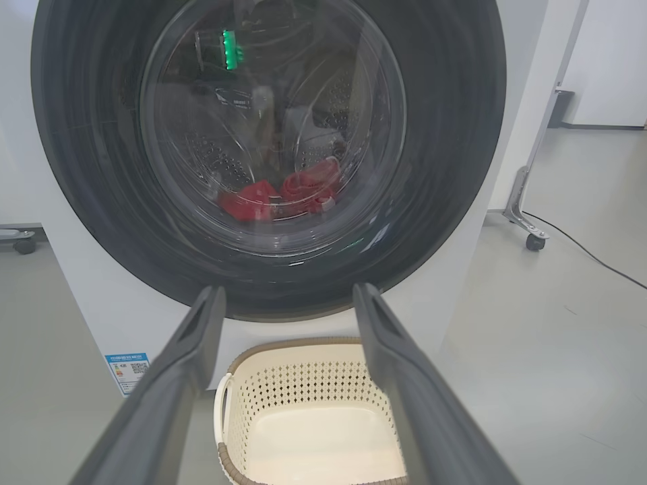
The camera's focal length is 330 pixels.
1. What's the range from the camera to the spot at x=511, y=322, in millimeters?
about 780 millimeters
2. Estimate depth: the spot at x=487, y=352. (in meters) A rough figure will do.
about 0.69 meters
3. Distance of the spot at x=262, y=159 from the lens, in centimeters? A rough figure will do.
about 43 centimeters
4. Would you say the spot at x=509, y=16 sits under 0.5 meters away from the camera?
yes
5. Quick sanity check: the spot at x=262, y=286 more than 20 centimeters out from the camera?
yes
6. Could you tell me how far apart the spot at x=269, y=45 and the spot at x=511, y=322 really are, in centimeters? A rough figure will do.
about 75 centimeters
